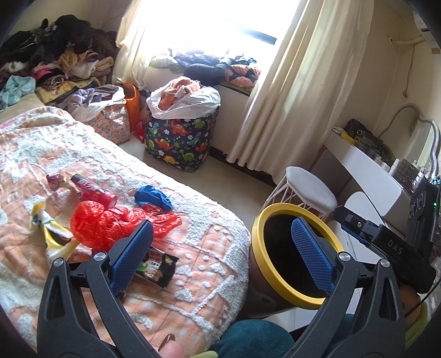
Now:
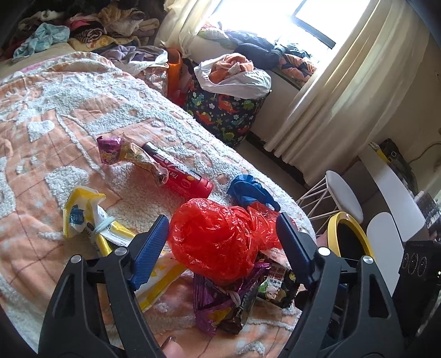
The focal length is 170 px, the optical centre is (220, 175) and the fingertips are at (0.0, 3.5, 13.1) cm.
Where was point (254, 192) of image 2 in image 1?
[148, 197]
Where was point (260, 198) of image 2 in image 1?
[154, 201]
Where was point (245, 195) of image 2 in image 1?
[141, 200]
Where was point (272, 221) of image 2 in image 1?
[157, 216]
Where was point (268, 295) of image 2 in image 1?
[146, 274]
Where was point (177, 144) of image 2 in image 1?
[99, 172]
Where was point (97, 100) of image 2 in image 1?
[52, 149]
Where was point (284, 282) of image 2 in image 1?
[162, 265]
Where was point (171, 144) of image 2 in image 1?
[95, 173]
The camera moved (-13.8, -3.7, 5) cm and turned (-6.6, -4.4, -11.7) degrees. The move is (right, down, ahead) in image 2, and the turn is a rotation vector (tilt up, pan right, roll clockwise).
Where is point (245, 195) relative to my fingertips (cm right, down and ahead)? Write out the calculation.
Match in image 1: (141, 200)
Lens distortion: too large to triangulate
Estimated depth ≈ 20.8 cm
Right of the camera = (x − centre x) × depth / focal length = (245 − 220) × 20.8 / 170 = 3.1 cm
Down from the camera = (y − centre y) × depth / focal length = (195 − 175) × 20.8 / 170 = 2.4 cm
Offset = (right, down, depth) − fingertips = (3.1, 2.4, 20.8) − (0.0, 3.5, 13.1) = (3.1, -1.1, 7.7) cm
Between the fingers? no
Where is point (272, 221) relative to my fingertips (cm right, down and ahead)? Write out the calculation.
Match in image 1: (157, 216)
Lens distortion: too large to triangulate
Estimated depth ≈ 18.1 cm
Right of the camera ≈ 5.9 cm
Down from the camera ≈ 5.2 cm
Offset = (right, down, depth) − fingertips = (5.9, 5.2, 18.1) − (0.0, 3.5, 13.1) = (5.9, 1.7, 5.0) cm
Between the fingers? no
